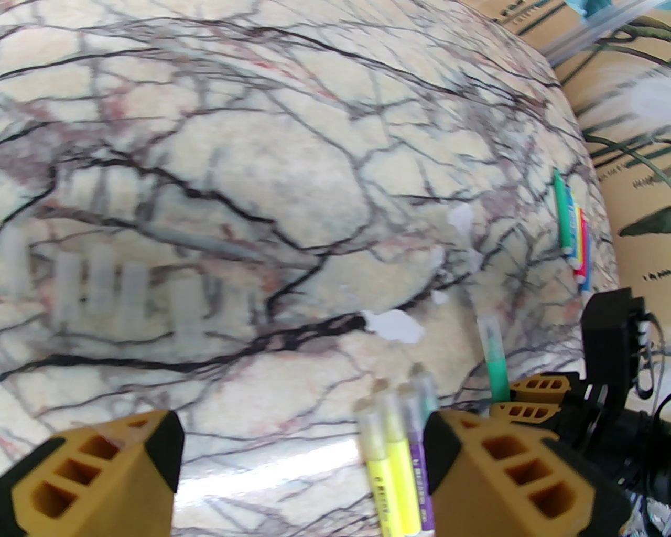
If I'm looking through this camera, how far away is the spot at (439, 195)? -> 10.4 inches
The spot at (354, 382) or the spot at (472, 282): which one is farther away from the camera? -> the spot at (472, 282)
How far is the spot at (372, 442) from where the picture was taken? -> 7.6 inches
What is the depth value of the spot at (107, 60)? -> 7.0 inches
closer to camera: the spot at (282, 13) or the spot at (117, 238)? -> the spot at (117, 238)
